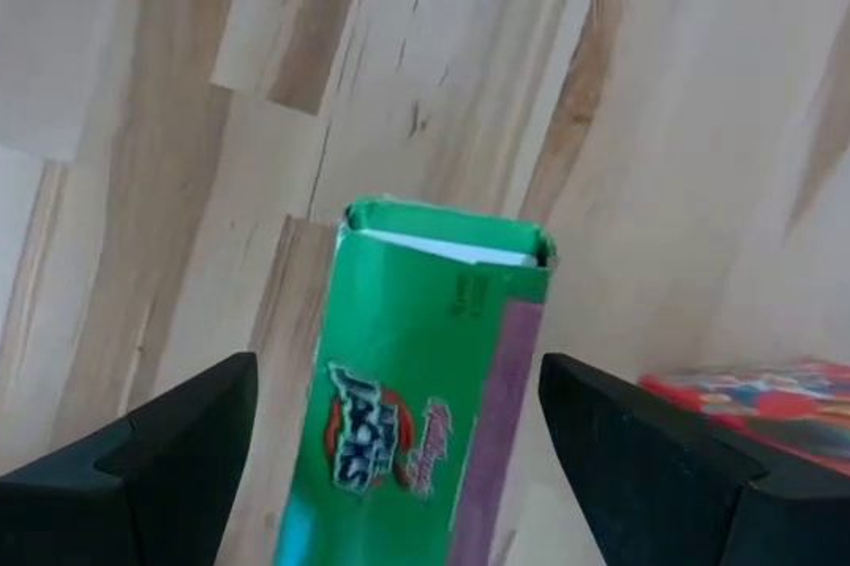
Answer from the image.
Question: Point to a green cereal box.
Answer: 419,413

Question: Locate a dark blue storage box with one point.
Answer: Not in frame.

